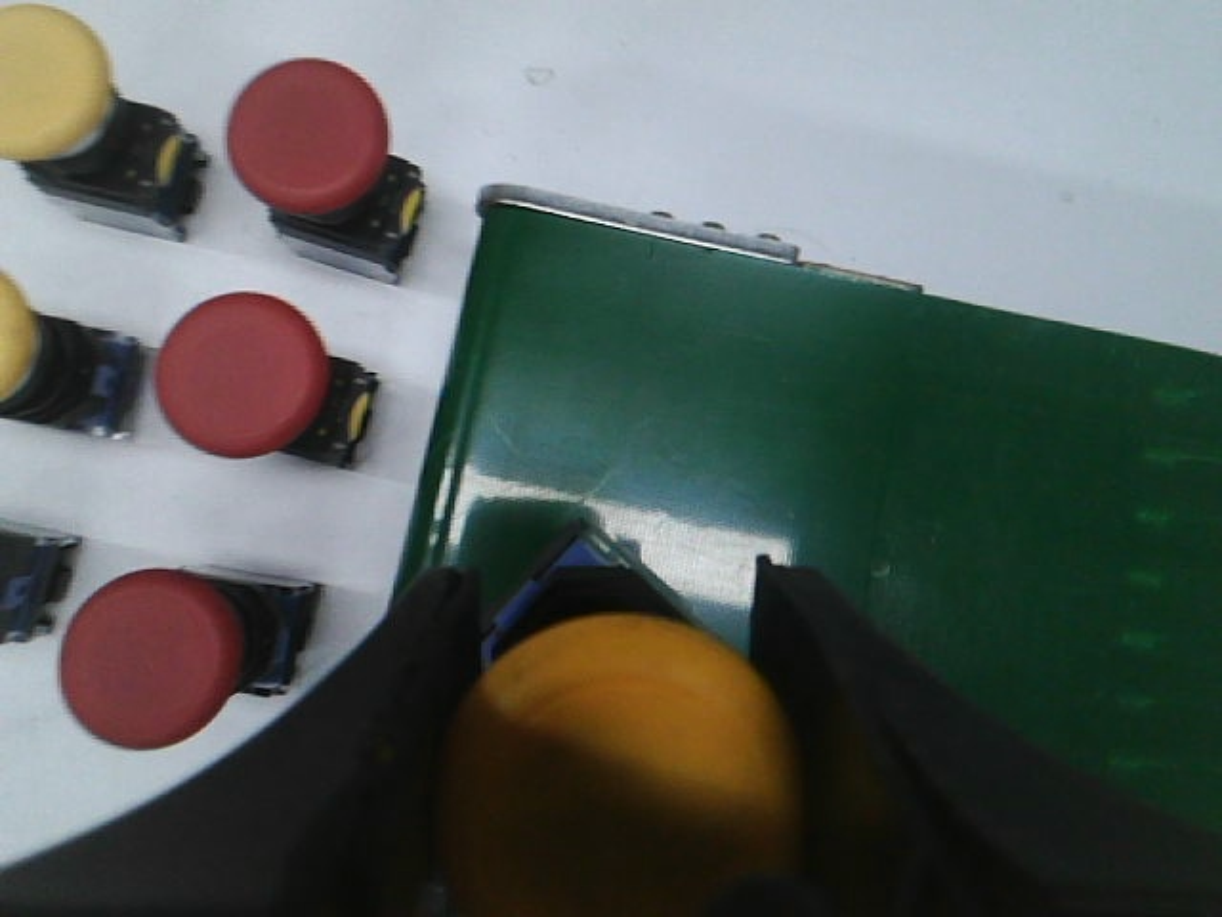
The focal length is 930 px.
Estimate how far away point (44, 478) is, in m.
0.276
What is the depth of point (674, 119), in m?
0.308
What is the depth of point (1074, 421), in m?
0.233
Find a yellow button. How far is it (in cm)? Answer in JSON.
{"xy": [58, 94], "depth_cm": 21.8}
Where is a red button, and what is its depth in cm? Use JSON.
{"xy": [308, 123], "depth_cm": 22.2}
